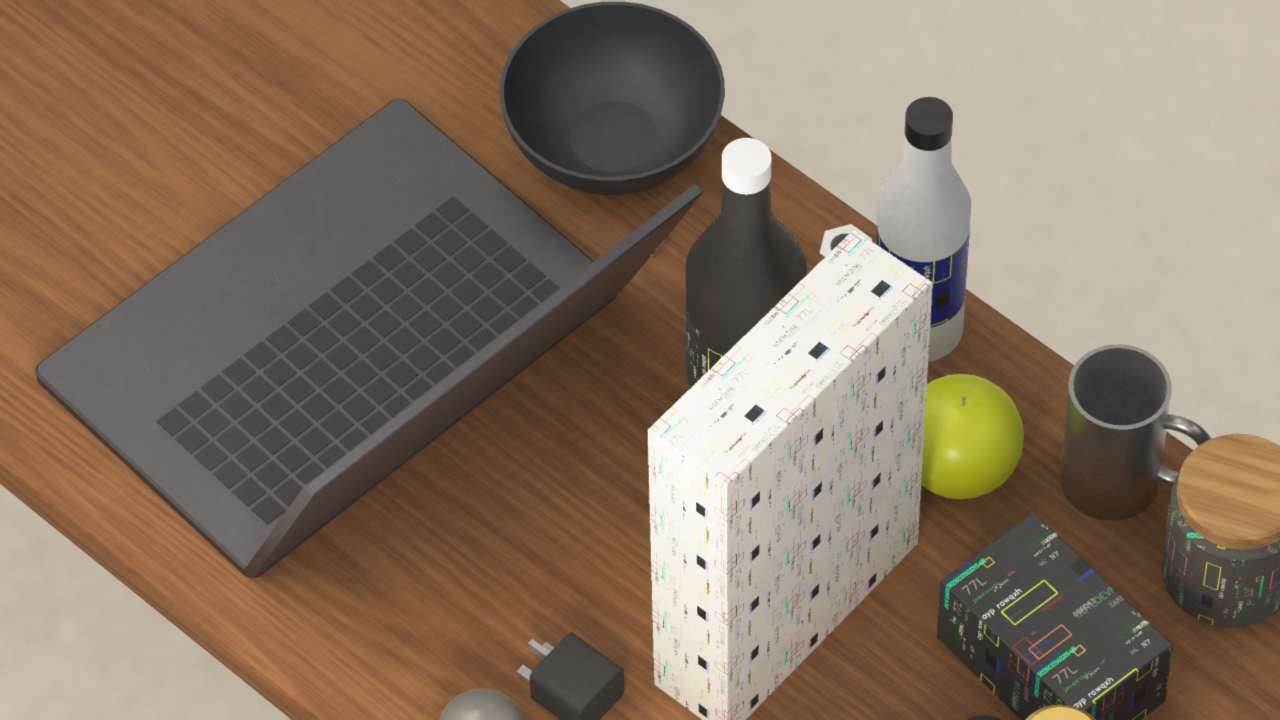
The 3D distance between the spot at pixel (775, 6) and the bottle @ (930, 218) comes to 1.33m.
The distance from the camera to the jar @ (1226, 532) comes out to 3.10m.
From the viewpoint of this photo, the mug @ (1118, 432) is 3.15m away.
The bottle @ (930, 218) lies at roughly 3.18m from the camera.
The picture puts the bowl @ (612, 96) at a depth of 3.43m.
